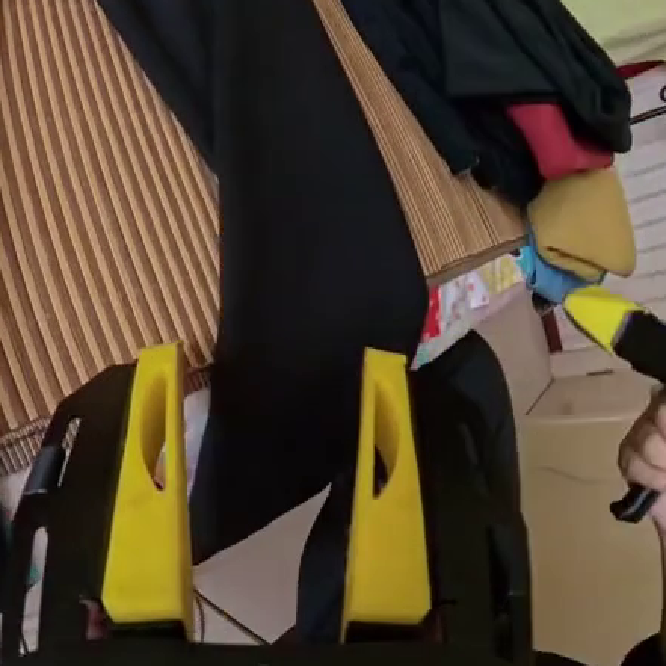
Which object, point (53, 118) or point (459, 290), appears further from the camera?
point (459, 290)

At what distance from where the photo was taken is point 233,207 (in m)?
0.242

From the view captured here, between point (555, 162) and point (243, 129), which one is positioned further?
point (555, 162)

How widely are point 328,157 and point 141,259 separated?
170mm

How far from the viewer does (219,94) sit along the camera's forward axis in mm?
248

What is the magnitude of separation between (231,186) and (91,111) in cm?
9.3

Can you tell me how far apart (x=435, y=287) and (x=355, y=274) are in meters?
0.136

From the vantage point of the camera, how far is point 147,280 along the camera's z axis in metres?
0.201

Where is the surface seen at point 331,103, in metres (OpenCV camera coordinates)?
(0.003, -0.187, 0.322)

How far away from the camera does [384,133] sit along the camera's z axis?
1.278 ft

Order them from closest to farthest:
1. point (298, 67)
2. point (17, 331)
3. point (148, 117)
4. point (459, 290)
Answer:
point (17, 331)
point (148, 117)
point (298, 67)
point (459, 290)

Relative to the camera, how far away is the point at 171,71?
22.9 centimetres

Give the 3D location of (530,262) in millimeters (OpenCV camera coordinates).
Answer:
(308, -111, 627)

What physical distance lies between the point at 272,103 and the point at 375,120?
0.140 m

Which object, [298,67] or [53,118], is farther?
[298,67]

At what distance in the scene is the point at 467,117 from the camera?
46.7 centimetres

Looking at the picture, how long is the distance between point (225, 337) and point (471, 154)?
15.70 inches

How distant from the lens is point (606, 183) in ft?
1.794

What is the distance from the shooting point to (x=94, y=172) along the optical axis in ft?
0.616

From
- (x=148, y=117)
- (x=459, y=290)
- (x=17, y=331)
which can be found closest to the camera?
(x=17, y=331)

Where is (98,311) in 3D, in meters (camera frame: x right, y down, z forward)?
(-0.109, -0.011, 0.181)

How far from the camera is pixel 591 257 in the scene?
1.920 ft

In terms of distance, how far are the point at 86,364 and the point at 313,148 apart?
8.60 inches
